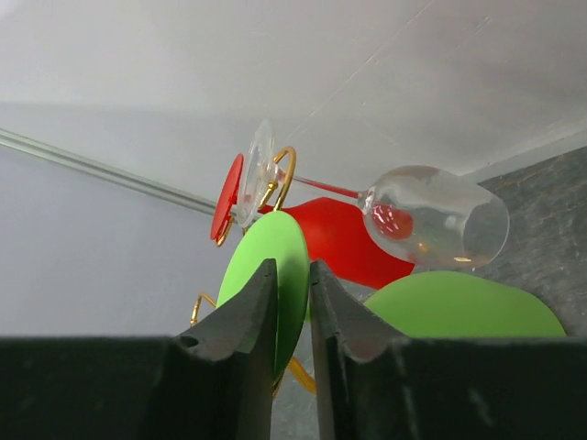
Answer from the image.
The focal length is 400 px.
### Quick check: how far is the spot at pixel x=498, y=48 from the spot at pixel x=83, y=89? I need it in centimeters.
Around 58.2 cm.

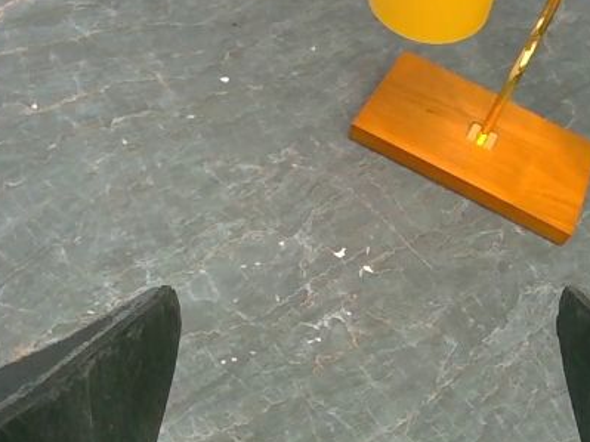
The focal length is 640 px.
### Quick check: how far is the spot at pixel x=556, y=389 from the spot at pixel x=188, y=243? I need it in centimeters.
Around 29.8 cm.

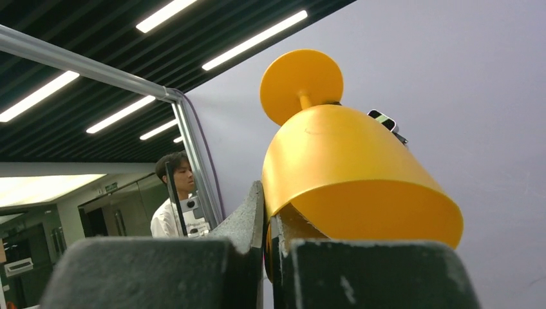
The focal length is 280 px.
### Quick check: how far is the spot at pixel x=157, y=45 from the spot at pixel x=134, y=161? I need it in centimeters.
Around 315.0 cm.

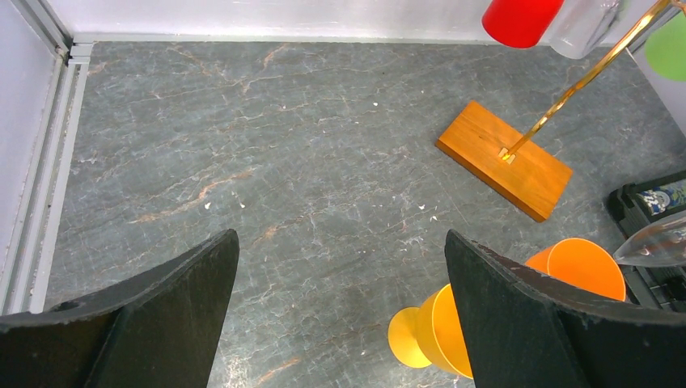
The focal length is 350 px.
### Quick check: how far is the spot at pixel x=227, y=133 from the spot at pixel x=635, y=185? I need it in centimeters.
Around 65.5 cm.

